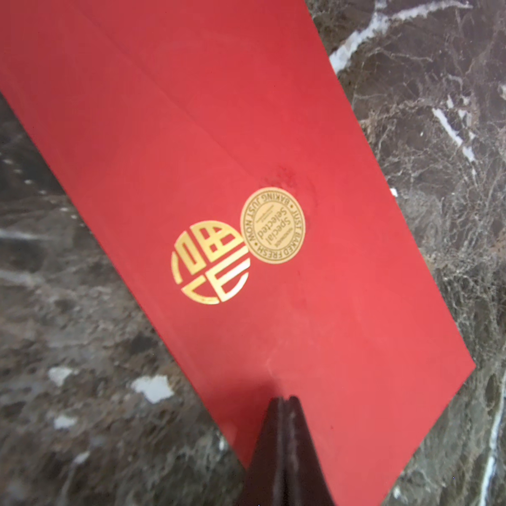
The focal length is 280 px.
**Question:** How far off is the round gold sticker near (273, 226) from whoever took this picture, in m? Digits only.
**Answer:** 0.103

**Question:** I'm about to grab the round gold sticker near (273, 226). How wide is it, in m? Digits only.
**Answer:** 0.024

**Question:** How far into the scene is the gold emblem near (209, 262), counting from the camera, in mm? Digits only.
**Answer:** 92

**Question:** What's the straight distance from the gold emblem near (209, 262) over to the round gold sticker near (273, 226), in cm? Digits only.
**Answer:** 2.6

